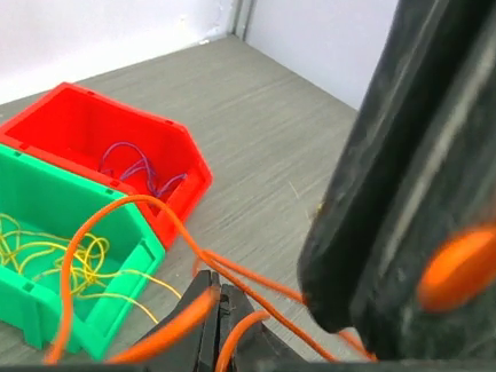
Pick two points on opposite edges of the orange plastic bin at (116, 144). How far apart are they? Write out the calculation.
Actual size ≈ 19.1 cm
Edge pixels: (29, 107), (210, 184)
Apparent size = √((210 - 29)² + (184 - 107)²) = 197 px
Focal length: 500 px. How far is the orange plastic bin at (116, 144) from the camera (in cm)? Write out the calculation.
Distance = focal length × actual size / apparent size = 500 × 19.1 / 197 = 48.5 cm
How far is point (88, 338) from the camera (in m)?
0.356
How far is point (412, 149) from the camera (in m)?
0.075
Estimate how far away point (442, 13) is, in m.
0.066
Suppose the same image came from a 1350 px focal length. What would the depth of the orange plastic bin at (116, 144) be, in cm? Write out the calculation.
Distance = focal length × actual size / apparent size = 1350 × 19.1 / 197 = 130.9 cm
